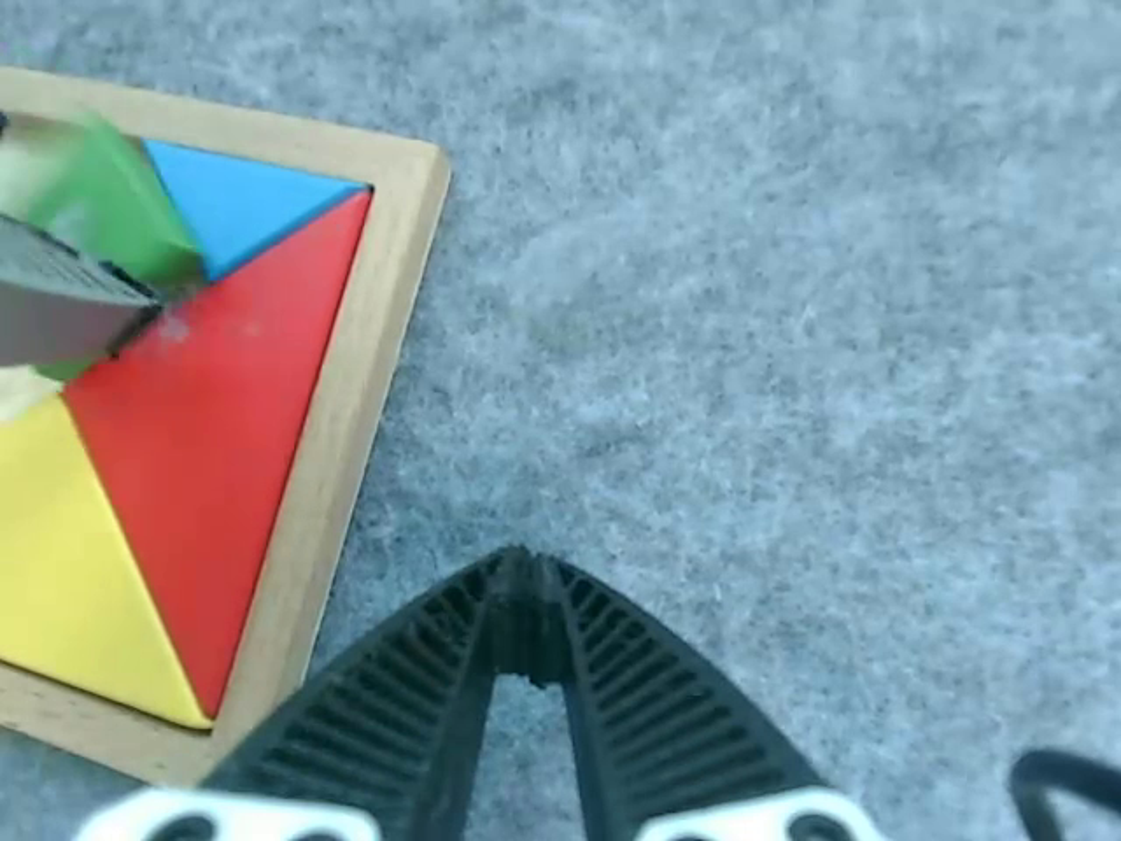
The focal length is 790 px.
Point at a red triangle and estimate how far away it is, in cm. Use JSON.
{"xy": [188, 421], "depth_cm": 13.9}
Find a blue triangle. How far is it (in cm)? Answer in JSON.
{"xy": [239, 205], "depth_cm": 14.4}
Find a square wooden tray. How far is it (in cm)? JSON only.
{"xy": [407, 170], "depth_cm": 14.1}
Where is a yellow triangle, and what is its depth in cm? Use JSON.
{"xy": [79, 621], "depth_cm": 13.7}
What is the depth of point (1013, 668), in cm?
12.3
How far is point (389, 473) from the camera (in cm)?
14.3
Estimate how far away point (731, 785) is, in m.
0.080
